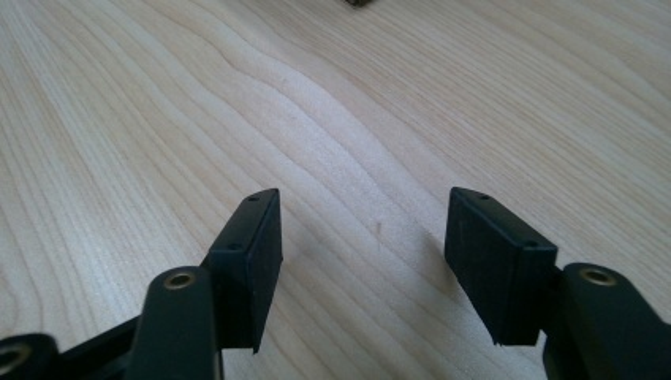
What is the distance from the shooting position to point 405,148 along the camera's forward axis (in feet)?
0.439

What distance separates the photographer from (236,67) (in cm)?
15.0

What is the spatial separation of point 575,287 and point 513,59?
12.4cm

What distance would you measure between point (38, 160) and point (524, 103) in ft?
0.629

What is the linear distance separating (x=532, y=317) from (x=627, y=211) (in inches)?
3.42

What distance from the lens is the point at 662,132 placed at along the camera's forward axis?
13.5cm

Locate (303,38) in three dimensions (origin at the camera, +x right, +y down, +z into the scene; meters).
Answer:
(-0.015, -0.070, 0.158)

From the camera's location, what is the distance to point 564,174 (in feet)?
0.416

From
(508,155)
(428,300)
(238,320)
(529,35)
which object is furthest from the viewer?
(529,35)

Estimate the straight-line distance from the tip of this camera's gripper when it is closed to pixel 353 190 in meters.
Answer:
0.016

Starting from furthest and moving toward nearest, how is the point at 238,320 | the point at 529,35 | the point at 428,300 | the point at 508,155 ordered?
1. the point at 529,35
2. the point at 508,155
3. the point at 428,300
4. the point at 238,320

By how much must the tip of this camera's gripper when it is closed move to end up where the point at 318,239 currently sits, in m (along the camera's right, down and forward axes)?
(-0.014, 0.010, 0.004)

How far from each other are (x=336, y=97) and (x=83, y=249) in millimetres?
108

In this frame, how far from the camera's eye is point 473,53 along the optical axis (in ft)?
0.506

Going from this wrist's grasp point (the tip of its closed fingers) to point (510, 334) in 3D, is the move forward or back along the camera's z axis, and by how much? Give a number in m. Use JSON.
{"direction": "back", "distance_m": 0.042}

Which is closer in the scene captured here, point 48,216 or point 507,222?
point 507,222

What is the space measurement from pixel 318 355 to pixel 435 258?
49 mm

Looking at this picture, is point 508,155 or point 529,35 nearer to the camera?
point 508,155

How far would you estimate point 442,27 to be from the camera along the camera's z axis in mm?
162

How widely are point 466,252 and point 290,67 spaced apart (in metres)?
0.108

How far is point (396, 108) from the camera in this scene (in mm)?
141

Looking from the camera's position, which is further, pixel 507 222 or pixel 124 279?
pixel 124 279

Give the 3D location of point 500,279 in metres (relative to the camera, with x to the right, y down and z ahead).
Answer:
(0.034, 0.018, 0.070)

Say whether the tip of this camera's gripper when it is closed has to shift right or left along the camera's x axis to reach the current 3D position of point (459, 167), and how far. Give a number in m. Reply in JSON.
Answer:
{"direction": "right", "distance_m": 0.039}

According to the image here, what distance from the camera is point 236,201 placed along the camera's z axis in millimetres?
123

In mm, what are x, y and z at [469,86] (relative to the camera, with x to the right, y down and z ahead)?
(57, -44, 145)

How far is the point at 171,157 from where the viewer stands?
5.05 inches
